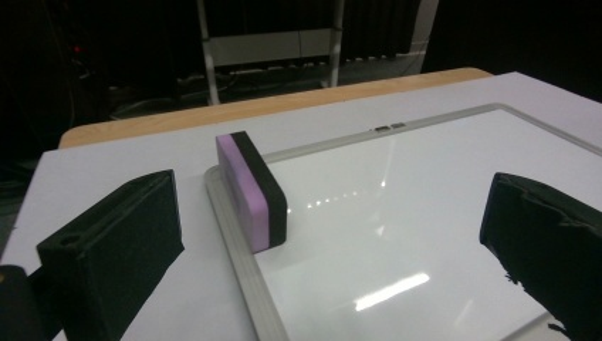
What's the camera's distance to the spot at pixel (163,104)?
182 centimeters
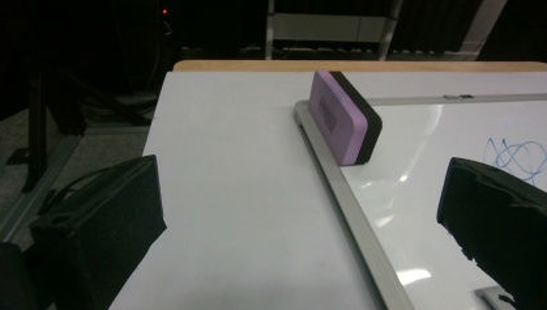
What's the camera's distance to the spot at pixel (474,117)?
36 centimeters
